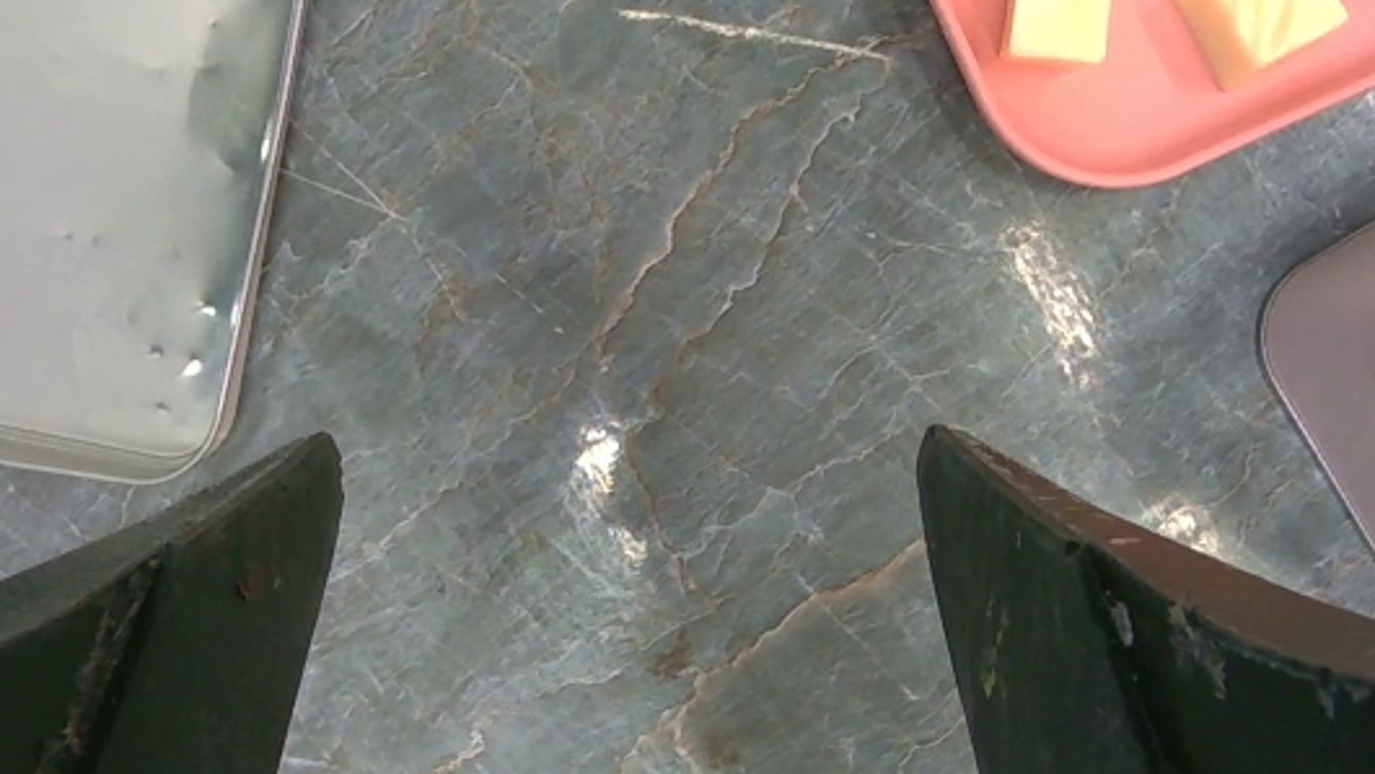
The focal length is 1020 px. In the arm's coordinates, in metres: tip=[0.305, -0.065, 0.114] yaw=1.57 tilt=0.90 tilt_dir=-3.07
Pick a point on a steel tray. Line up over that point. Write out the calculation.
Steel tray: at (3, 94)
Where the gripper would land: (671, 412)
Error right in the image ≈ -0.171 m
Error up in the image ≈ 0.083 m
Image right, in the arm's axes = (cos(yaw), sin(yaw)) = (cos(1.57), sin(1.57)) = (0.001, 1.000)
Image up, in the arm's axes = (-sin(yaw), cos(yaw)) = (-1.000, 0.001)
Move = error right · image right + error up · image up = -0.171 · (0.001, 1.000) + 0.083 · (-1.000, 0.001) = (-0.083, -0.171) m
Target = tip + move = (0.305, -0.065) + (-0.083, -0.171) = (0.222, -0.236) m
Distance to move = √((-0.083)² + (-0.171)²) = 0.190 m
Lined up before moving (within 0.02 m)? 0.190 ≥ 0.02, so no
